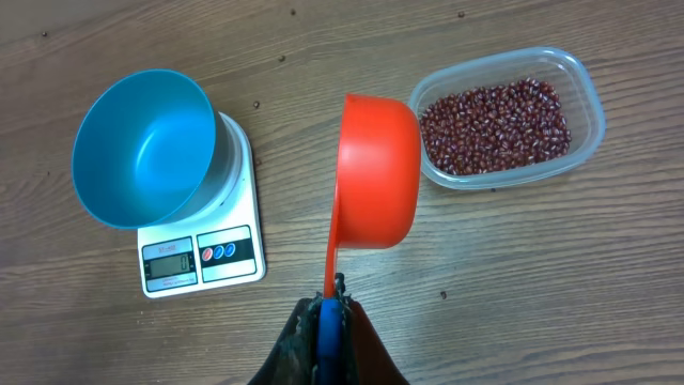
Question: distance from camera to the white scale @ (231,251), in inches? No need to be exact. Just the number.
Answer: 15

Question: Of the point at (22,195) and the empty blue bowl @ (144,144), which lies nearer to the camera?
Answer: empty blue bowl @ (144,144)

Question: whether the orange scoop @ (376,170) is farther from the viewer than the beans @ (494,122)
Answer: Nope

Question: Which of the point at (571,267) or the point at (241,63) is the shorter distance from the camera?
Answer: point at (571,267)

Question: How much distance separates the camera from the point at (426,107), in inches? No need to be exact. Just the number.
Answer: 14

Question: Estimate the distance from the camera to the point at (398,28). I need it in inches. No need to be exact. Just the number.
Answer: 17

